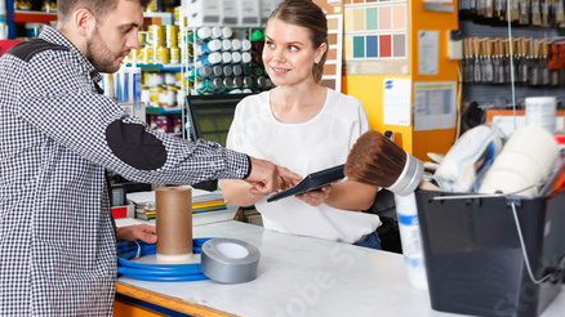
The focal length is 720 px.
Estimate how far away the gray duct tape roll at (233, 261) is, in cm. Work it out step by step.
Endpoints: (200, 261), (259, 261)
Physical span: about 15.0 cm
Apparent span = 259 - 200 = 59 px
Depth = focal length * physical span / apparent span = 720 * 15.0 / 59 = 183.1 cm
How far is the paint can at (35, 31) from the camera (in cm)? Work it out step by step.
Endpoints: (24, 25), (44, 24)
Physical span: about 22.1 cm
Apparent span = sqrt((44 - 24)^2 + (25 - 24)^2) = 20 px
Depth = focal length * physical span / apparent span = 720 * 22.1 / 20 = 795.6 cm
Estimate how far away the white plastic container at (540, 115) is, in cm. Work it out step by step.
Endpoints: (551, 96), (552, 134)
Physical span: about 7.9 cm
Apparent span = sqrt((552 - 551)^2 + (134 - 96)^2) = 38 px
Depth = focal length * physical span / apparent span = 720 * 7.9 / 38 = 149.7 cm
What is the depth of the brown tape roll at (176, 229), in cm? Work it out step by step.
Endpoints: (173, 186), (174, 263)
Physical span: about 21.1 cm
Apparent span = sqrt((174 - 173)^2 + (263 - 186)^2) = 77 px
Depth = focal length * physical span / apparent span = 720 * 21.1 / 77 = 197.3 cm
